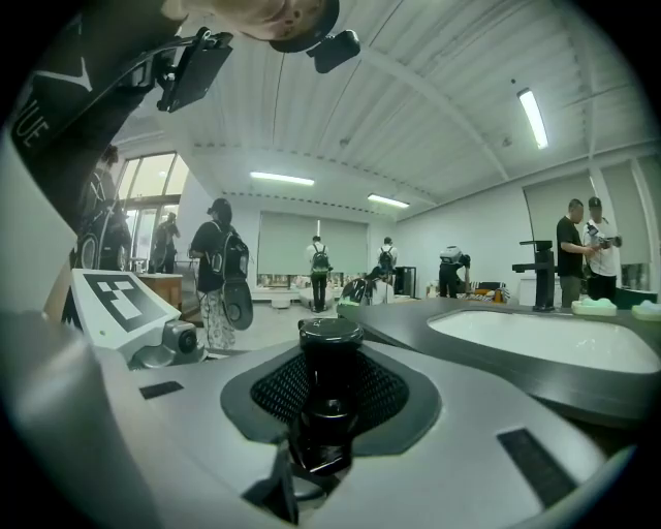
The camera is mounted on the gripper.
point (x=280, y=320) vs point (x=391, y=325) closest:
Point (x=391, y=325).
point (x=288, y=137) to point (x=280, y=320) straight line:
3.05 metres.
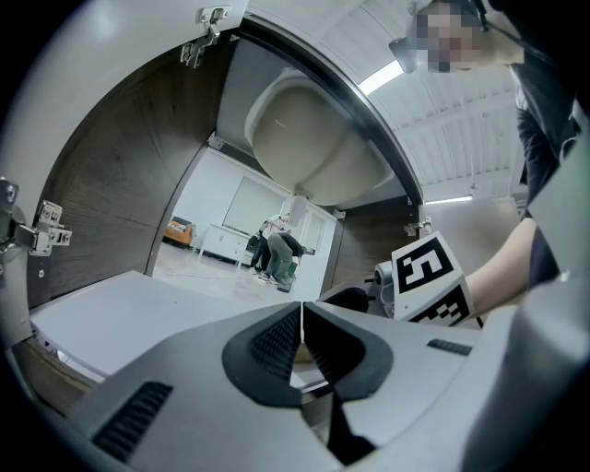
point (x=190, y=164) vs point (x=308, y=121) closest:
Point (x=308, y=121).
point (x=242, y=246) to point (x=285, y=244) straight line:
1.41 metres.
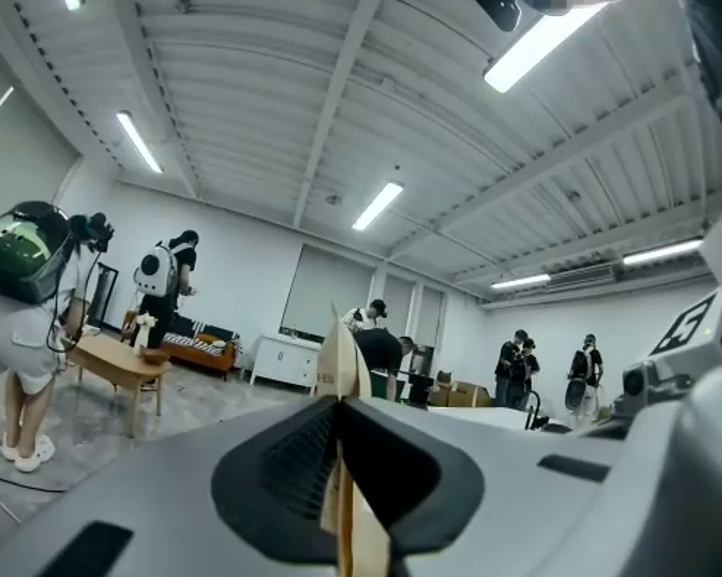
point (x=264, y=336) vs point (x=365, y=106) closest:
Point (x=365, y=106).
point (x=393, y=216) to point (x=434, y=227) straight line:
0.62 metres.
